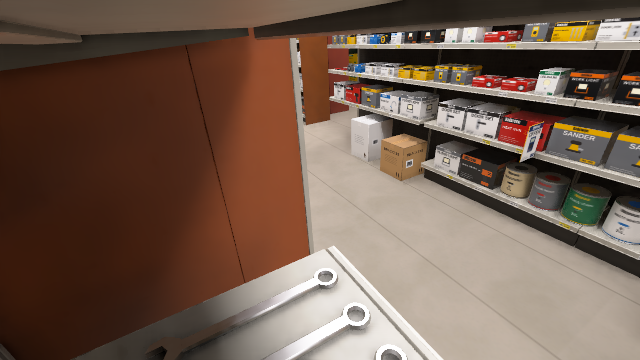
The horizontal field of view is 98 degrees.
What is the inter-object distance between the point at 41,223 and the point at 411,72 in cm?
253.6

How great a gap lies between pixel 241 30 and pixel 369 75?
265.7cm

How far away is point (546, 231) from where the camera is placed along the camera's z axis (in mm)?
1847

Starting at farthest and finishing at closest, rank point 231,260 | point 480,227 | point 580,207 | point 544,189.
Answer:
1. point 480,227
2. point 544,189
3. point 580,207
4. point 231,260

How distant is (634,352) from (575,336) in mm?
197

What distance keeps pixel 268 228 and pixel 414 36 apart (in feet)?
7.468

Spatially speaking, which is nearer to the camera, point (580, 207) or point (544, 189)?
point (580, 207)

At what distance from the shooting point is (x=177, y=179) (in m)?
0.444

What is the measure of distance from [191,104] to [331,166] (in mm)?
2611

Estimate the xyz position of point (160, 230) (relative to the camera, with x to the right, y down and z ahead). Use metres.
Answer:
(-0.263, 0.083, 0.460)

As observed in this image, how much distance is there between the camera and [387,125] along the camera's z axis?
3.003 m

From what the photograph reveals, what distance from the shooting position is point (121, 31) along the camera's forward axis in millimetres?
287

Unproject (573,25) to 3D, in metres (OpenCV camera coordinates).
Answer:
(1.291, -0.787, 1.421)

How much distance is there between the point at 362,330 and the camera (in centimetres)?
26.9

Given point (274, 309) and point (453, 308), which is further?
point (453, 308)

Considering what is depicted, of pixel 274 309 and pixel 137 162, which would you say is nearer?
pixel 274 309

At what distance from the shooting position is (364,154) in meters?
3.066

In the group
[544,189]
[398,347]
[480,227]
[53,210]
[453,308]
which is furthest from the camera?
[480,227]

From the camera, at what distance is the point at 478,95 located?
2.367 m

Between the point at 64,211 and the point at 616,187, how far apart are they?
261.9cm

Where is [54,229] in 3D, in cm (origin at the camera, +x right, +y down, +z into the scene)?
(-36.8, 6.9, 38.7)

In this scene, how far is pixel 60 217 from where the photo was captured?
1.264ft

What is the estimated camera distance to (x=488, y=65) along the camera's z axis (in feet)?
7.321
